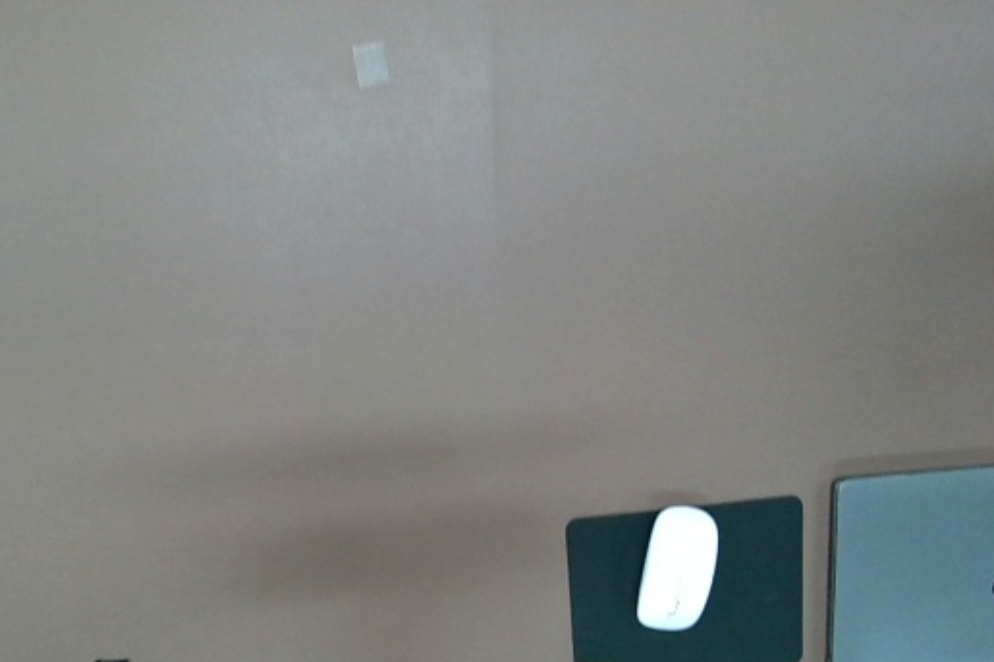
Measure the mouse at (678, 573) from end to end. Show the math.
Real span ≈ 11.2 cm
Edge pixels: (668, 630), (691, 506)
Apparent span = √((691 − 668)² + (630 − 506)²) = 126 px
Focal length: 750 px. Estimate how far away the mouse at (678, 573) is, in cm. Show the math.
Depth = focal length × real span / apparent span = 750 × 11.2 / 126 = 66.7 cm
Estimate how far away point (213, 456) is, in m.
0.630
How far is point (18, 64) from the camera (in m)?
0.567
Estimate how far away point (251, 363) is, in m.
0.615
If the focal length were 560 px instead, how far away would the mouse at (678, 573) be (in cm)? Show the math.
Depth = focal length × real span / apparent span = 560 × 11.2 / 126 = 49.8 cm
